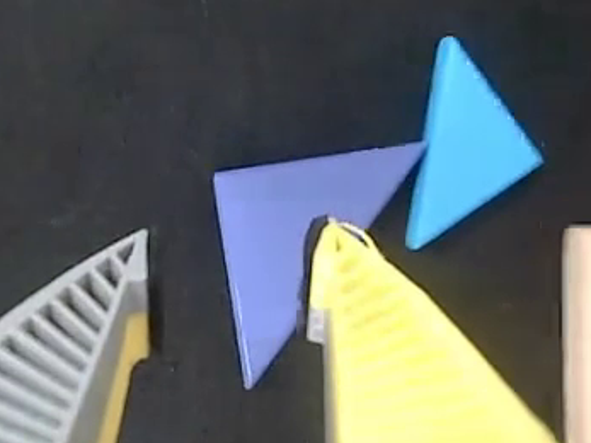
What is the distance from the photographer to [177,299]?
0.590 feet

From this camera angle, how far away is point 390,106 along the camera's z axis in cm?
18.1

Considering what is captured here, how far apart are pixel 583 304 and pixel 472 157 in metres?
0.041

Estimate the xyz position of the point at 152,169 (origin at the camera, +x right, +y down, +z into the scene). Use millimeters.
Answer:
(-33, -12, 178)

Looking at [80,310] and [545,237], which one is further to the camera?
[545,237]

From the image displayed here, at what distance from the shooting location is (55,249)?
0.582 ft

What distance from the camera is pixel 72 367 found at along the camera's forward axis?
0.098 meters

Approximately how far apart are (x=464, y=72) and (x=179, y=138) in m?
0.065

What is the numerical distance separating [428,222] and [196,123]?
56 mm

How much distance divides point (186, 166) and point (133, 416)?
59 millimetres

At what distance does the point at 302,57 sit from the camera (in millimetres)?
179

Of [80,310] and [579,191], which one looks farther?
[579,191]

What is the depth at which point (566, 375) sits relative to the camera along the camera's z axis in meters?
0.187

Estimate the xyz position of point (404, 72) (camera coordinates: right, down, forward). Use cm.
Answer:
(2.5, -3.4, 18.1)

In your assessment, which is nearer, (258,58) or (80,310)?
(80,310)

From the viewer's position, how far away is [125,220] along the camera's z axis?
17.8 centimetres

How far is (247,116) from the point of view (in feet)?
0.587

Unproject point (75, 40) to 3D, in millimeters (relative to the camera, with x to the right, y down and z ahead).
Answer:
(-52, -43, 175)

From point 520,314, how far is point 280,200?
6.0cm

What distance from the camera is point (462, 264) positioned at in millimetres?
184

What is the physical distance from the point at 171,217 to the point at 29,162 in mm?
36
